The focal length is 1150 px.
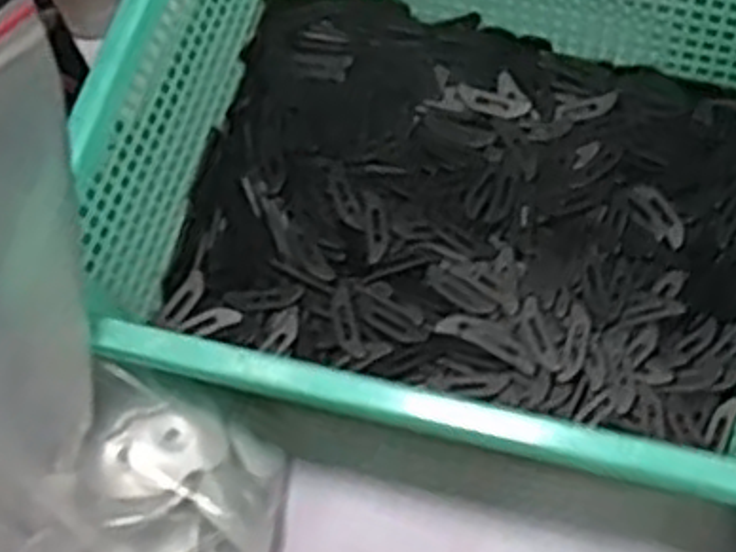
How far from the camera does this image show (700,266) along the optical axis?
0.483 m

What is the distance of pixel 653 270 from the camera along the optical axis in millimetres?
482

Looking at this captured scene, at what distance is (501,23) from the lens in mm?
536

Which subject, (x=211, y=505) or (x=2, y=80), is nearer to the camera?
(x=2, y=80)

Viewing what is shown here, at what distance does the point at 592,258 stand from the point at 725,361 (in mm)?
71

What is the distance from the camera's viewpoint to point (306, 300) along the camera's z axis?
49.2 cm

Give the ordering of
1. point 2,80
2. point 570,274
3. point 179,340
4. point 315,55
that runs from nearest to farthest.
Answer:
point 2,80, point 179,340, point 570,274, point 315,55

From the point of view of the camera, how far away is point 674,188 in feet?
1.632

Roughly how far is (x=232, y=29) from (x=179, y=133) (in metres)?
0.062

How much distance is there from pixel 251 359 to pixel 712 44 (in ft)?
0.839

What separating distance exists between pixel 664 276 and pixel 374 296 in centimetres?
12.4

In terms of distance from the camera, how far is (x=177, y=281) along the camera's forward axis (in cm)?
50.1

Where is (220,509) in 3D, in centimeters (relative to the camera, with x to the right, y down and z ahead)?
(-5.3, 8.6, 42.7)

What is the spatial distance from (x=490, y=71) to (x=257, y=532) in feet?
0.761

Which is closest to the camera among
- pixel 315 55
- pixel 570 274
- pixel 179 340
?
pixel 179 340

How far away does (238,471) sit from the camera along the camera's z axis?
436 millimetres

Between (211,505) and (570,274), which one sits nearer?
(211,505)

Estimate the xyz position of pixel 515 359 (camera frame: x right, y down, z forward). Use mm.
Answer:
(61, 35, 472)

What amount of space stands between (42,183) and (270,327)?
0.154 m

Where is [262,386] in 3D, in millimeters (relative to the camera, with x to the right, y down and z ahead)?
(-36, 38, 404)

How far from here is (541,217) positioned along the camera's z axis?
0.495 meters

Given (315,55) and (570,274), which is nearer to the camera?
(570,274)

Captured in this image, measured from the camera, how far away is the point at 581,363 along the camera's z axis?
46.9 cm
